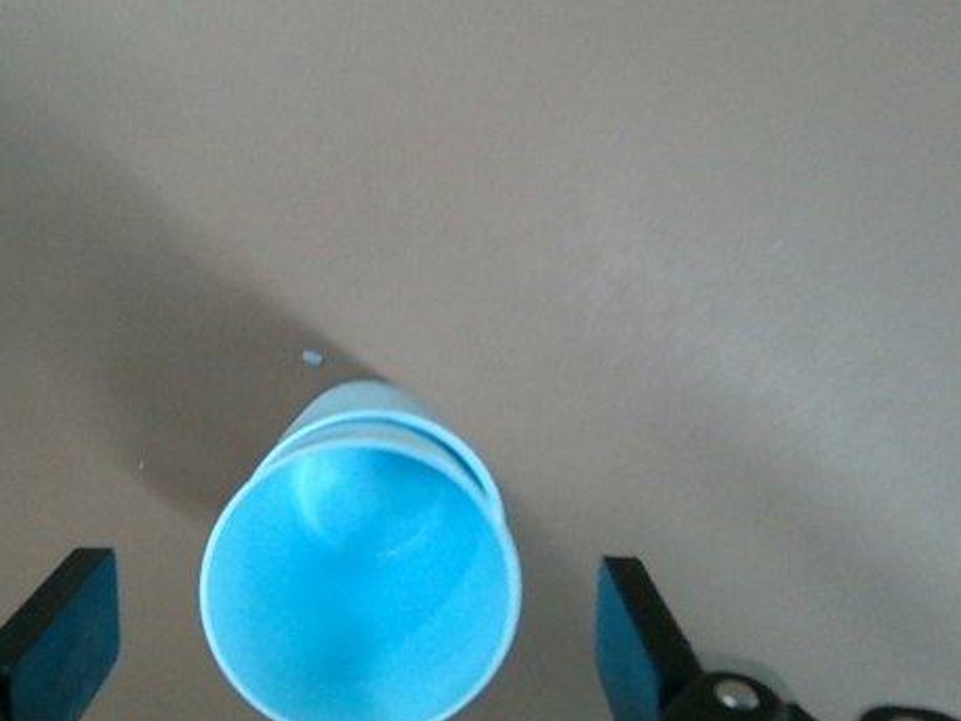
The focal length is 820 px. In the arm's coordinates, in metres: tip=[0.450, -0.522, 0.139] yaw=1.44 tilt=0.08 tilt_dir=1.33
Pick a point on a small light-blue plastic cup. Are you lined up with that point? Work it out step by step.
Small light-blue plastic cup: at (358, 585)
Going straight down, the gripper lands at: (354, 422)
Offset right in the image ≈ 0.000 m
Offset up in the image ≈ -0.045 m
Image right, in the arm's axes = (cos(yaw), sin(yaw)) = (cos(1.44), sin(1.44)) = (0.130, 0.991)
Image up, in the arm's axes = (-sin(yaw), cos(yaw)) = (-0.991, 0.130)
Move = offset right · image right + offset up · image up = 0.000 · (0.130, 0.991) + (-0.045) · (-0.991, 0.130) = (0.045, -0.006) m
Target = tip + move = (0.450, -0.522) + (0.045, -0.006) = (0.495, -0.528) m
Distance to move = √(0.045² + (-0.006)²) = 0.045 m
Lined up (within 0.02 m)? 0.045 ≥ 0.02, so no
